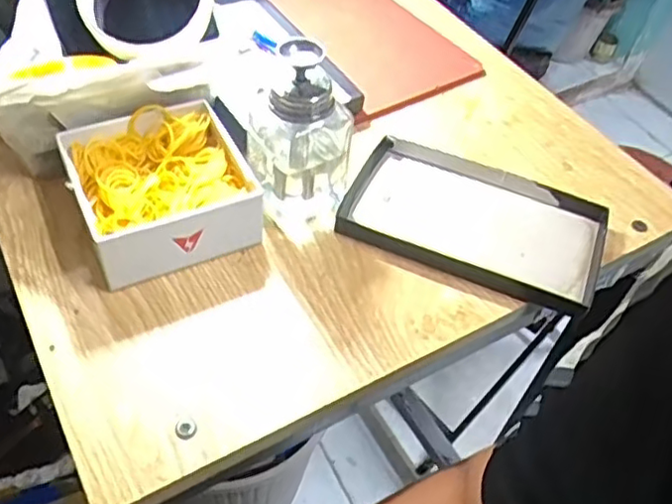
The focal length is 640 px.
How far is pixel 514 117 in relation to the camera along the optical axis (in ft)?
1.708

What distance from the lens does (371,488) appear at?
3.456 ft

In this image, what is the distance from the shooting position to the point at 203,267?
40.7 centimetres

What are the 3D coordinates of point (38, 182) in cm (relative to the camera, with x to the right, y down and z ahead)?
(-20.2, -4.7, 43.4)

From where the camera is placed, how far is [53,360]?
35.6cm

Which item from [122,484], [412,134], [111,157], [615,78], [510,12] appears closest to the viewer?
[122,484]

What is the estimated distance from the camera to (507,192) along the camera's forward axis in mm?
474

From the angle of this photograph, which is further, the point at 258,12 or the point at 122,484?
the point at 258,12

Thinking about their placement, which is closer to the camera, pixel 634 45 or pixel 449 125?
pixel 449 125

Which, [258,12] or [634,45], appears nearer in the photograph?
[258,12]

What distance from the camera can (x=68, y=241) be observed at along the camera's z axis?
409 millimetres

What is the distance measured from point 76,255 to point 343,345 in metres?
0.177

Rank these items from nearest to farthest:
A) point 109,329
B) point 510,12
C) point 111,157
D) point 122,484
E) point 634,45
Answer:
point 122,484 → point 109,329 → point 111,157 → point 510,12 → point 634,45

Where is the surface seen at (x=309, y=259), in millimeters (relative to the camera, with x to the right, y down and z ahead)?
(-17, 5, 420)

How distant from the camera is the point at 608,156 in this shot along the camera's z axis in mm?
497

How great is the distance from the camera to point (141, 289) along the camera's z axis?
15.43 inches

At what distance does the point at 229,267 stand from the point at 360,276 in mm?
84

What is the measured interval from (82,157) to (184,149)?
63mm

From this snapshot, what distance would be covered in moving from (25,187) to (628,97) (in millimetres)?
1500

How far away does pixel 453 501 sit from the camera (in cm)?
36.2

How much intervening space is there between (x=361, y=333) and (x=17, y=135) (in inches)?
9.70

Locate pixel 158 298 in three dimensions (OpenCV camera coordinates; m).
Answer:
(-0.108, 0.028, 0.390)

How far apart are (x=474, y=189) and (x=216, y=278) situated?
0.208 m
